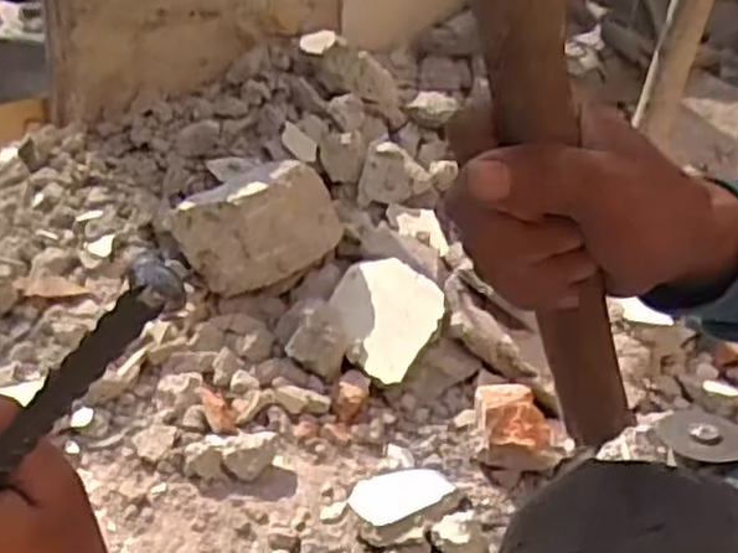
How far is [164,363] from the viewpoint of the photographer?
3.130 ft

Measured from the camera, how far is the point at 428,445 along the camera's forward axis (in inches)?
36.43

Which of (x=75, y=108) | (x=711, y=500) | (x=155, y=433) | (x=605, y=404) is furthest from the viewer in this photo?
(x=75, y=108)

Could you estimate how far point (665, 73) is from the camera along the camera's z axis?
1.02 m

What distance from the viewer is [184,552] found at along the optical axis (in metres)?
0.78

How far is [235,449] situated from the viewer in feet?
2.82

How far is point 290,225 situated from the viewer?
1035 millimetres

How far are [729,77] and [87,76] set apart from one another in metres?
1.03

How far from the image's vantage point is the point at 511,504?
2.855 ft

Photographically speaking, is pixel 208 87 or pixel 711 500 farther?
pixel 208 87

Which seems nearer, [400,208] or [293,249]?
[293,249]

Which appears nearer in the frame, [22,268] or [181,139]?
[22,268]

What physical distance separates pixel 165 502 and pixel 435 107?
2.411ft

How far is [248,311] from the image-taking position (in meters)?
1.04

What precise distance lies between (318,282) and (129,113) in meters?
0.42

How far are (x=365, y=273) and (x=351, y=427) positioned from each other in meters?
0.19

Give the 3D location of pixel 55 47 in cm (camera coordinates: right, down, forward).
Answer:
(-46.3, -33.7, 127.1)

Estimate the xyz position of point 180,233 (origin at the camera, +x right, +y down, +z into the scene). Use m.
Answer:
(-0.229, -0.052, 1.048)

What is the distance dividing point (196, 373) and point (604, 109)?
0.75 meters

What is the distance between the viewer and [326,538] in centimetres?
80.7

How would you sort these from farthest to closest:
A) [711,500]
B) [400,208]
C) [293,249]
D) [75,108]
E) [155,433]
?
[75,108], [400,208], [293,249], [155,433], [711,500]

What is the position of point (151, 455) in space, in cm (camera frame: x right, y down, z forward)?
(-21.7, 17.9, 86.4)

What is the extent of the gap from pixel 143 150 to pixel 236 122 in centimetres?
14.1
